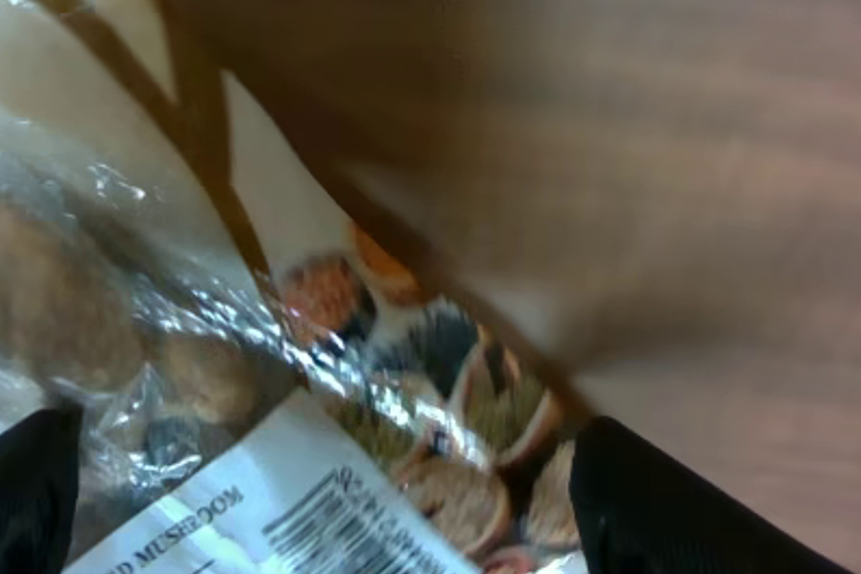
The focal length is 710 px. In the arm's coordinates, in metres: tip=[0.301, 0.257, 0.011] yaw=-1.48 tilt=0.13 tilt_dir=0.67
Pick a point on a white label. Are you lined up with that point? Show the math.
White label: pixel (302, 488)
Going straight down, the gripper lands at: (333, 429)
Offset right in the picture ≈ -0.004 m
Offset up in the picture ≈ -0.009 m
Picture right, in the arm's axes = (cos(yaw), sin(yaw)) = (cos(-1.48), sin(-1.48)) = (0.091, -0.996)
Picture up, in the arm's axes = (-sin(yaw), cos(yaw)) = (0.996, 0.091)
Move = offset right × picture right + offset up × picture up = -0.004 × (0.091, -0.996) + (-0.009) × (0.996, 0.091) = (-0.009, 0.003) m
New position = tip + move = (0.301, 0.257) + (-0.009, 0.003) = (0.292, 0.260) m
Distance to move = √((-0.009)² + 0.003²) = 0.009 m
Lined up (within 0.02 m)? 0.009 < 0.02, so yes
